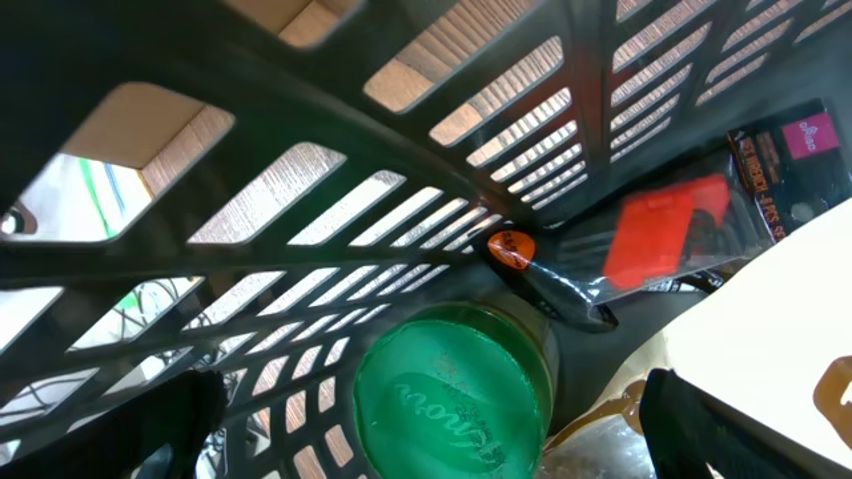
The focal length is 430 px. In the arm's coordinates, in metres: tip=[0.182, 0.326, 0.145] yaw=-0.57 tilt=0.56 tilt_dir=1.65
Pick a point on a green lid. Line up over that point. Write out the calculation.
Green lid: at (454, 403)
Going straight down, the gripper lands at: (471, 348)
Error right in the picture ≈ -0.006 m
Error up in the picture ≈ -0.019 m
Picture right, in the arm's axes = (cos(yaw), sin(yaw)) = (cos(-0.57), sin(-0.57)) = (0.842, -0.540)
Picture up, in the arm's axes = (-sin(yaw), cos(yaw)) = (0.540, 0.842)
Move = error right * picture right + error up * picture up = -0.006 * (0.842, -0.540) + (-0.019) * (0.540, 0.842) = (-0.015, -0.013) m
Target = tip + move = (0.182, 0.326) + (-0.015, -0.013) = (0.167, 0.313) m
Distance to move = sqrt((-0.015)^2 + (-0.013)^2) = 0.01985 m
Lined up before the move (within 0.02 m)? 0.01985 < 0.02, so yes
